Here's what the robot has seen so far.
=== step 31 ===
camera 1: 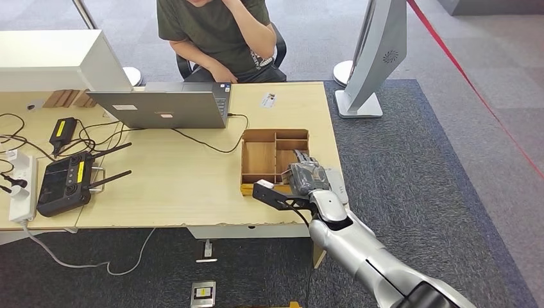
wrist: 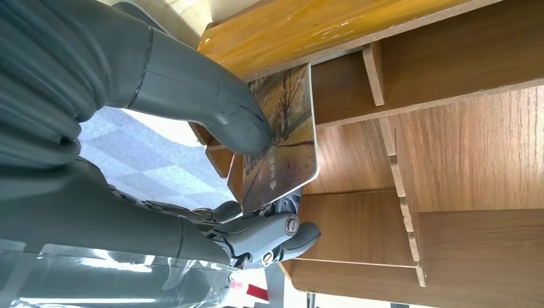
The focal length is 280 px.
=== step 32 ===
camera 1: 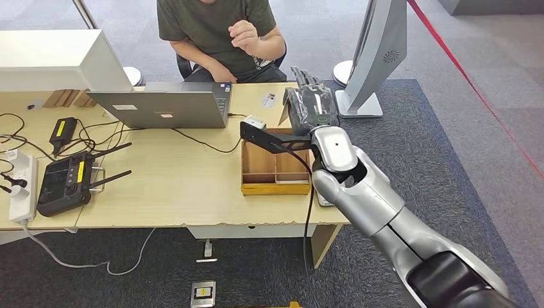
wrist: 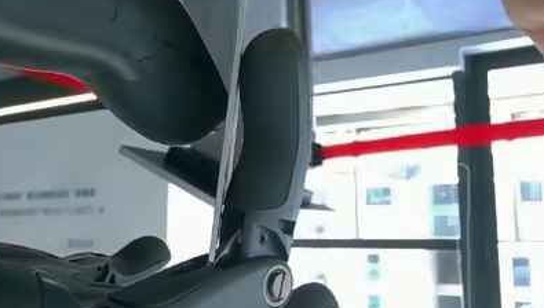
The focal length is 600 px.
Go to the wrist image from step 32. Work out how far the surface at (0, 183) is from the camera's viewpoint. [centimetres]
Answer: 391.8
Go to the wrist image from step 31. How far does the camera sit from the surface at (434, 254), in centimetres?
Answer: 22.1
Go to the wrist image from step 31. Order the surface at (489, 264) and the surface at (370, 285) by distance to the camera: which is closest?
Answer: surface at (489, 264)
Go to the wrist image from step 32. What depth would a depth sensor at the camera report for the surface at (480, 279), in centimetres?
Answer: 339.8
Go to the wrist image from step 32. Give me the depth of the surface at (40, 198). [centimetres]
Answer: 374.9
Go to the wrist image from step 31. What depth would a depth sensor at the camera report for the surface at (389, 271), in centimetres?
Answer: 23.4
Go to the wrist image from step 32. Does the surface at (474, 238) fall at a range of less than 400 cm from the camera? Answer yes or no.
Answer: Yes.
